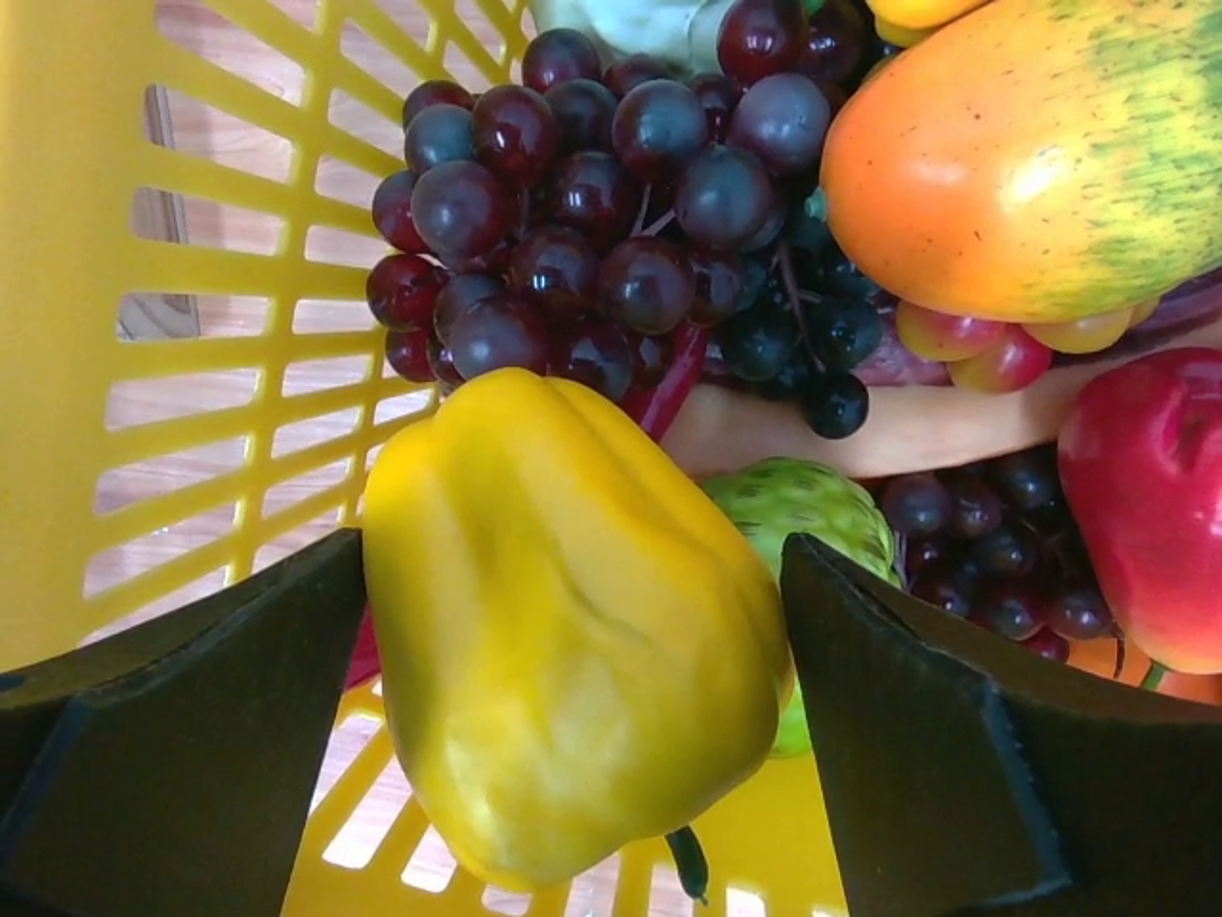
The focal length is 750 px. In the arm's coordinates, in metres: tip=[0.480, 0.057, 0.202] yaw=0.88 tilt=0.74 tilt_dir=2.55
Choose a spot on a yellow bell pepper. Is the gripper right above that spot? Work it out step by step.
Yellow bell pepper: pixel (587, 669)
Going straight down, the gripper lands at: (573, 551)
Offset right in the image ≈ 0.007 m
Offset up in the image ≈ -0.006 m
Image right, in the arm's axes = (cos(yaw), sin(yaw)) = (cos(0.88), sin(0.88)) = (0.637, 0.771)
Image up, in the arm's axes = (-sin(yaw), cos(yaw)) = (-0.771, 0.637)
Move = offset right × image right + offset up × image up = 0.007 × (0.637, 0.771) + (-0.006) × (-0.771, 0.637) = (0.009, 0.002) m
New position = tip + move = (0.480, 0.057) + (0.009, 0.002) = (0.489, 0.059) m
Length of the move = √(0.009² + 0.002²) = 0.009 m
Lined up (within 0.02 m)? 0.009 < 0.02, so yes
